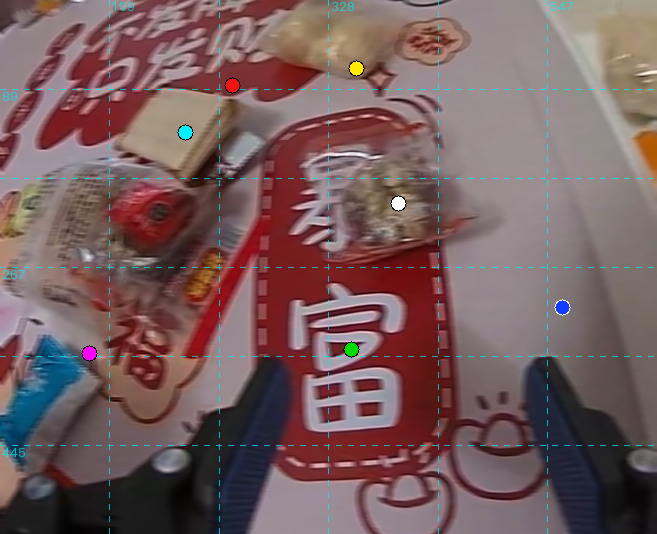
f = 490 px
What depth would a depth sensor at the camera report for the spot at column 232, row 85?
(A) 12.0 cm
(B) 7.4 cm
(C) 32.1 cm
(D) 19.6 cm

C

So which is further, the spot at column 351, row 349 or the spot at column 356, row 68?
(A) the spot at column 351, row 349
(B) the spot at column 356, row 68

B

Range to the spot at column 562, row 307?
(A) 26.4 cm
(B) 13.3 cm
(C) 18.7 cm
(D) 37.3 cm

C

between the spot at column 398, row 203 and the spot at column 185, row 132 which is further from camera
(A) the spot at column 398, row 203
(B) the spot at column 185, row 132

B

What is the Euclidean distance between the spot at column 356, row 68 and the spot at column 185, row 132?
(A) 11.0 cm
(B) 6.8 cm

A

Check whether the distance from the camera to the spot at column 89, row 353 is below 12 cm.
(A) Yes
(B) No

B

